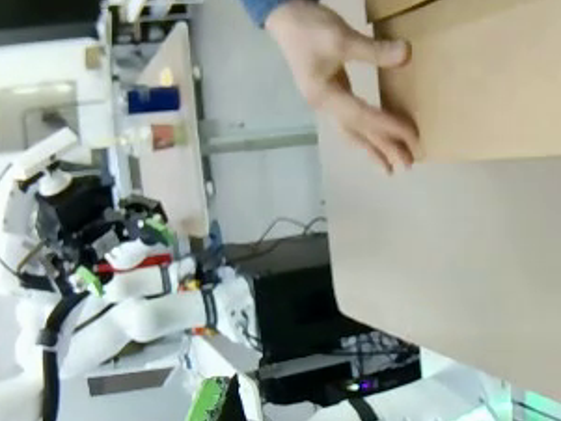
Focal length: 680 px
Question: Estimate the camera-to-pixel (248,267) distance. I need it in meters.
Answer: About 2.07 meters.

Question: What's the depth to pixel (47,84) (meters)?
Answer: The camera is 5.67 meters from pixel (47,84).

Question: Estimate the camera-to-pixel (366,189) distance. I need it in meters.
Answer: It's 0.89 meters away.

